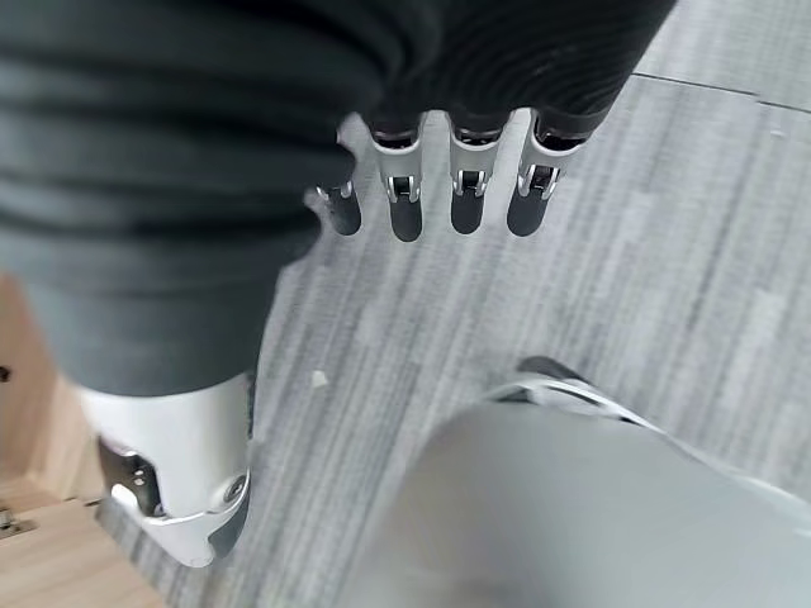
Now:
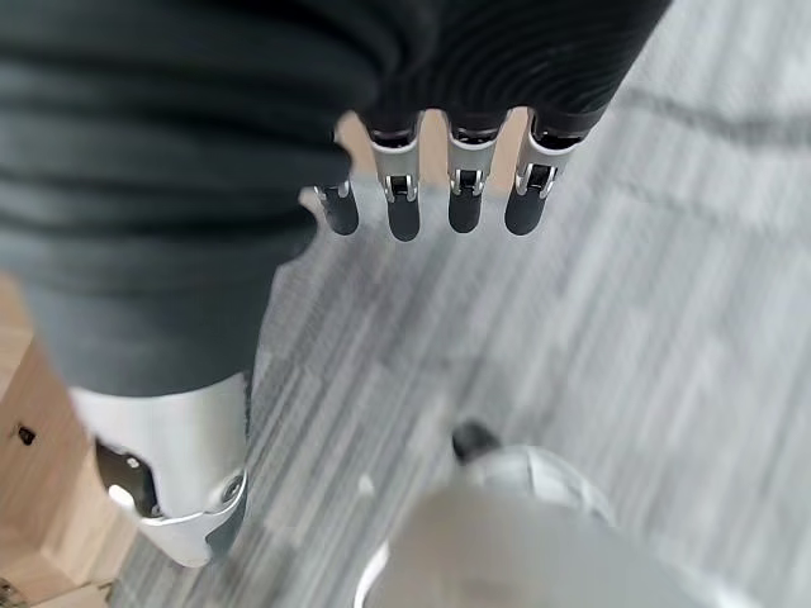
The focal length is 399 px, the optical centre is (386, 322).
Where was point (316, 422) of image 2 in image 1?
[267, 330]
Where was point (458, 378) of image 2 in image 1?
[395, 269]
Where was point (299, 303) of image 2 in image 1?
hidden
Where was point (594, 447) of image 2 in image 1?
[526, 315]
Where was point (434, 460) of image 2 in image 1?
[378, 349]
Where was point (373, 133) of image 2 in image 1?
on the gripper
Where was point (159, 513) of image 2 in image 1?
on the gripper
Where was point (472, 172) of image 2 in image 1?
on the gripper
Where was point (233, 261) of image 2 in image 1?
on the gripper
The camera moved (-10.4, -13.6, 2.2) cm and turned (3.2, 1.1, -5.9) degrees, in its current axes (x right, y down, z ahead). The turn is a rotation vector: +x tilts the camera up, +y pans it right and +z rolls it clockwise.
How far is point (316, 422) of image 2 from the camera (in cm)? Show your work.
Same point in image 1: (267, 330)
Lens distortion: small
Without the rotation = (267, 330) rotated by (-3.2, -1.1, 5.9) degrees = (257, 340)
Parallax in y = 340 - 422 = -82 px
Pixels from centre = 340 - 322 = 18 px
Depth = (focal length · move down - pixels from centre · move ahead) / parallax = (399 · (-13.6) - 18 · 2.2) / (-82) = (-5426.4 - 39.6) / (-82) = -5466 / (-82) = 66.7 cm
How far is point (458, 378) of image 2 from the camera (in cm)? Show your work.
Same point in image 1: (395, 269)
Lens distortion: small
Without the rotation = (395, 269) rotated by (-3.2, -1.1, 5.9) degrees = (392, 292)
Parallax in y = 292 - 378 = -86 px
Pixels from centre = 292 - 322 = -30 px
Depth = (focal length · move down - pixels from centre · move ahead) / parallax = (399 · (-13.6) - (-30) · 2.2) / (-86) = (-5426.4 - (-66)) / (-86) = -5360.4 / (-86) = 62.3 cm
